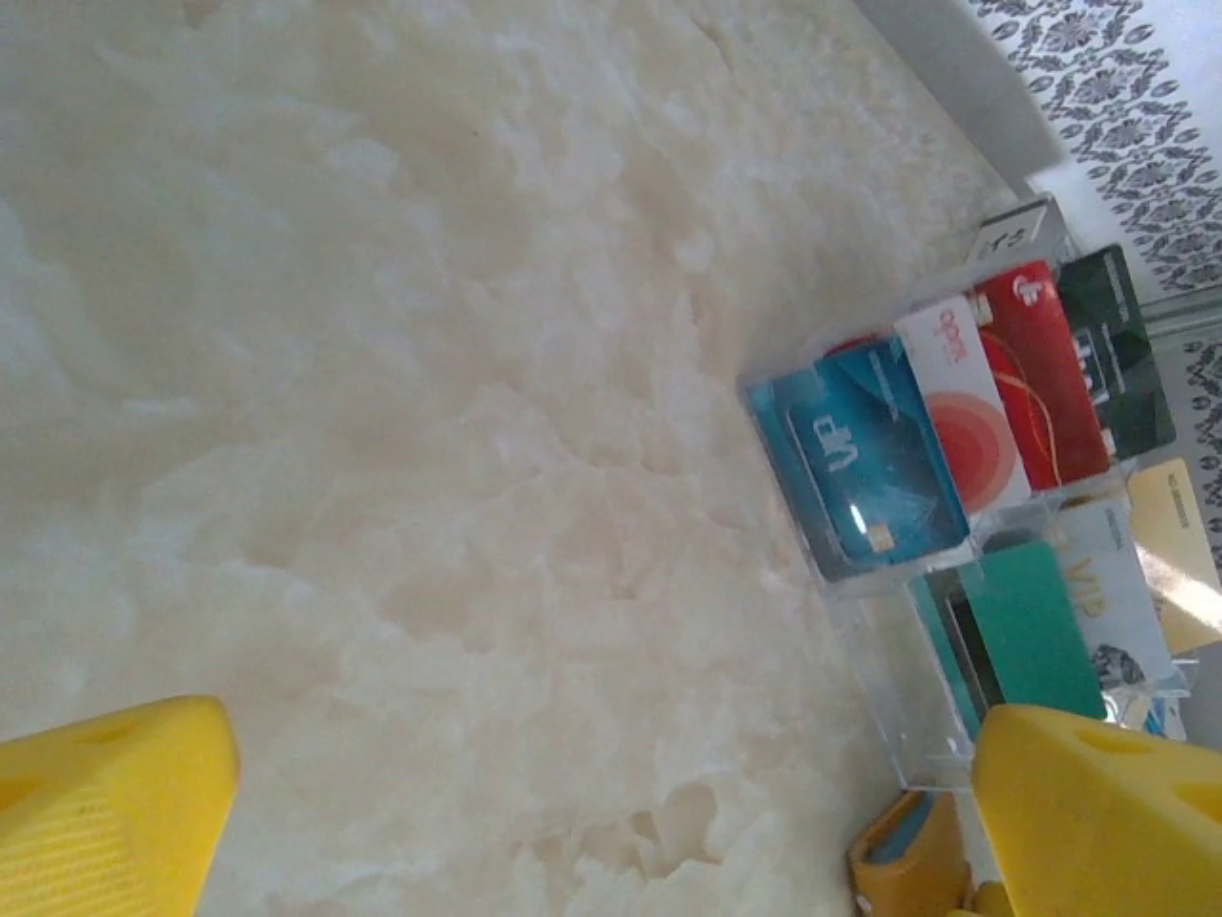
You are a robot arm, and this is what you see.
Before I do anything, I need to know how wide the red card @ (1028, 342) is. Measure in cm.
3.1
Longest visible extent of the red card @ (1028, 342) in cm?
8.6
